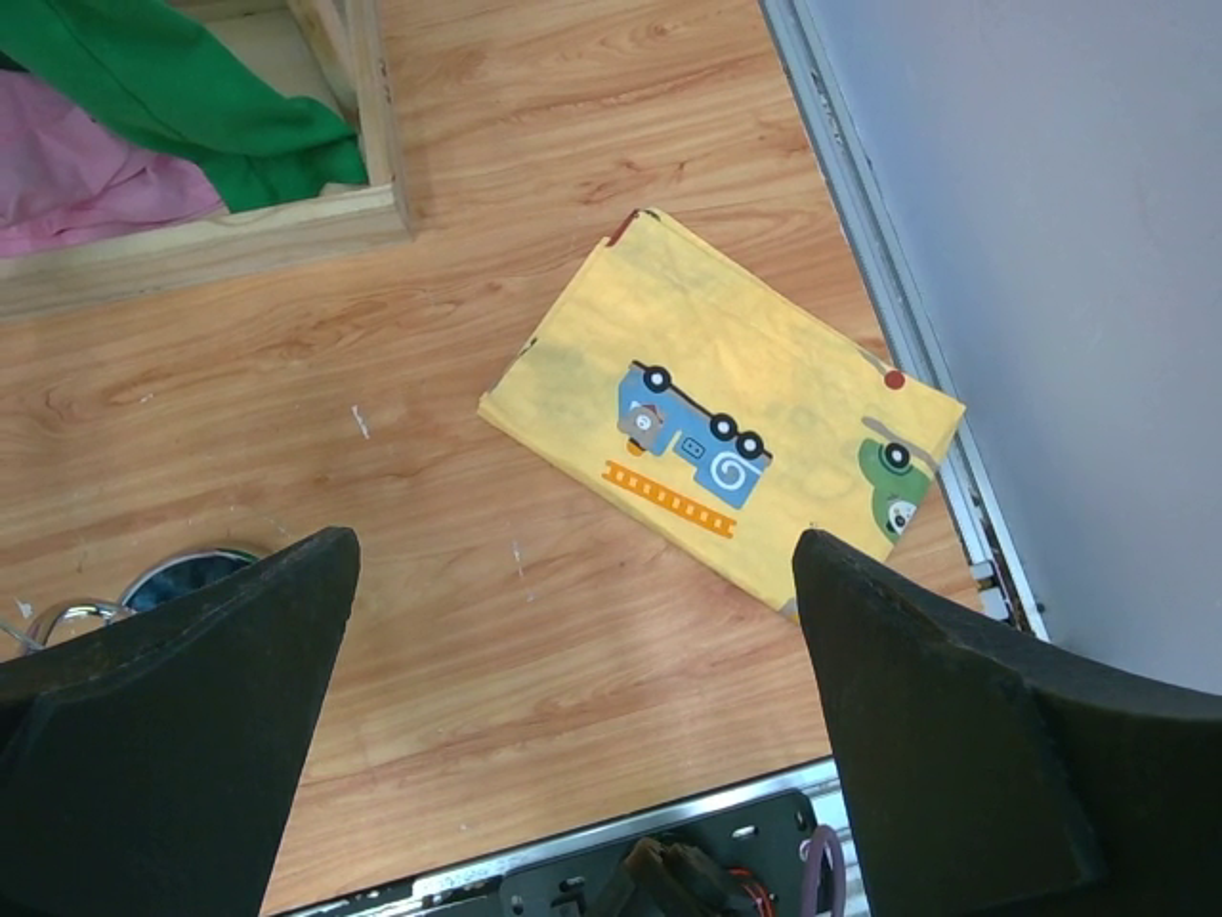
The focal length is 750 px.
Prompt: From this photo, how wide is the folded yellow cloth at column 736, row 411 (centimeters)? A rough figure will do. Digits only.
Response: 19

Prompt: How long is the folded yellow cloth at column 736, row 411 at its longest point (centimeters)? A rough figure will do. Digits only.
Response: 28

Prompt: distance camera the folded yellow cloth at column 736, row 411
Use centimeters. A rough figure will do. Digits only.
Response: 51

